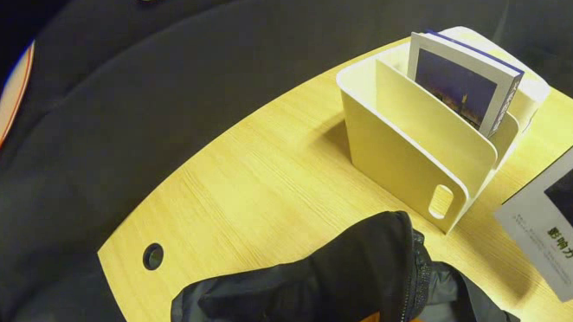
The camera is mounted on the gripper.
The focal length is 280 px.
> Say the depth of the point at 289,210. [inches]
18.4 in or so.
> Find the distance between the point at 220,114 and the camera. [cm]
Somewhere near 59.3 cm.
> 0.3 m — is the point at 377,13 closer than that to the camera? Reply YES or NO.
NO
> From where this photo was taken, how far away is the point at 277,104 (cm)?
The point at 277,104 sits about 66.6 cm away.
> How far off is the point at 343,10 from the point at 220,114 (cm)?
About 36.8 cm.
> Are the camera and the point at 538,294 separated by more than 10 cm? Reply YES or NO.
YES
